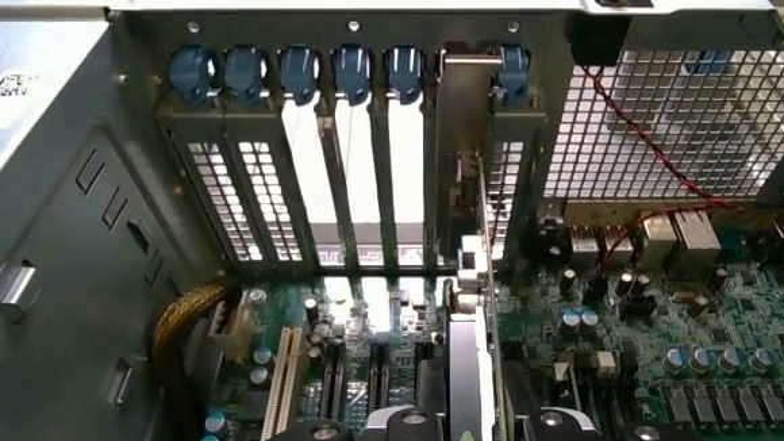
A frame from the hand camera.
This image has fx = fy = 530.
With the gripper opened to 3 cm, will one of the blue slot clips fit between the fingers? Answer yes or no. Yes.
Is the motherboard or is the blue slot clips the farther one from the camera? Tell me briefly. The more distant is the motherboard.
